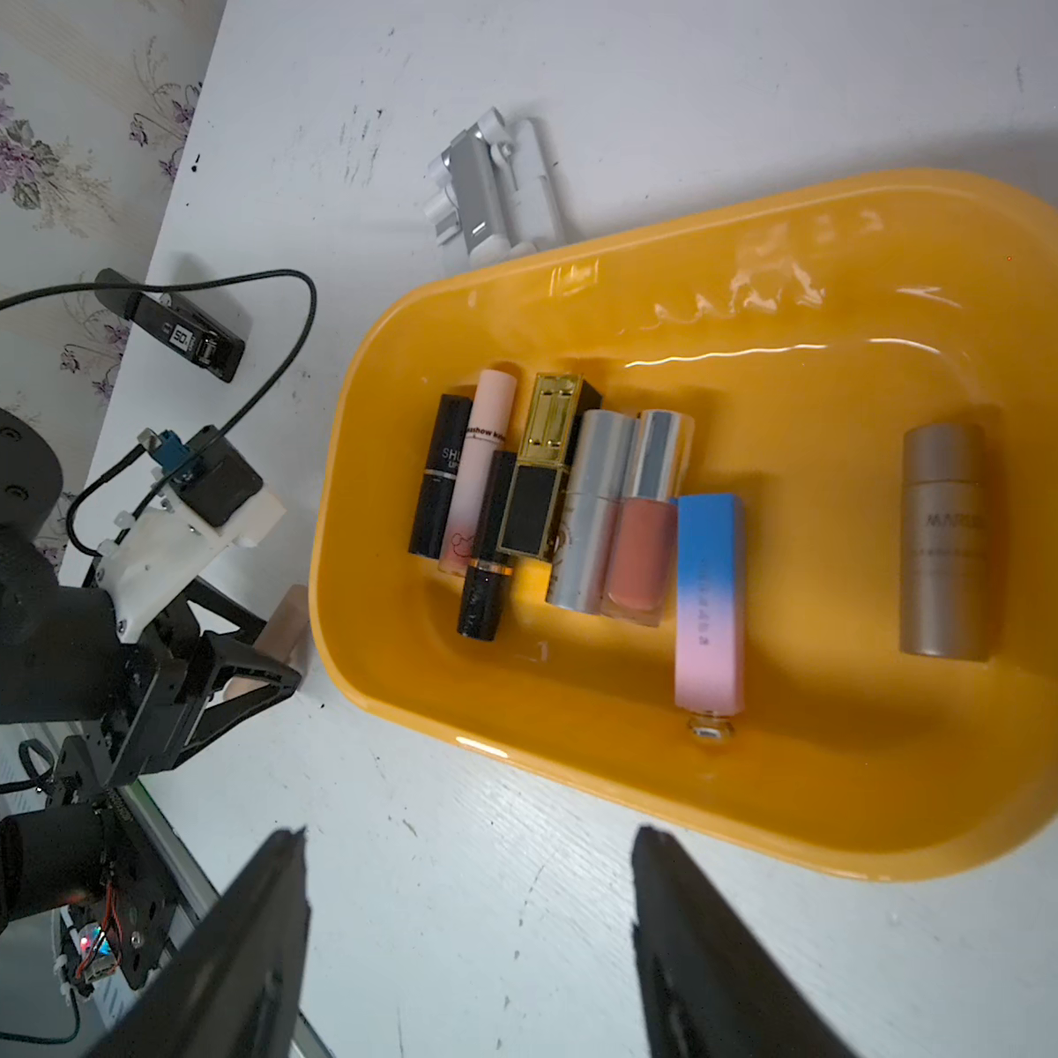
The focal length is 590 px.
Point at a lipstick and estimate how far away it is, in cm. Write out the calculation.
Pixel: (455, 406)
Opposite edges: (423, 555), (456, 395)
Span in the image = √((456 − 423)² + (555 − 395)²) = 163 px
Real span ≈ 7.4 cm
Depth = focal length × real span / span in the image = 590 × 7.4 / 163 = 26.8 cm
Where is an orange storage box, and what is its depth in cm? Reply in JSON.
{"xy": [825, 317], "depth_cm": 20.3}
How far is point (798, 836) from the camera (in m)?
0.153
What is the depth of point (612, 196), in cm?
27.6
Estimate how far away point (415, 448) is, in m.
0.289
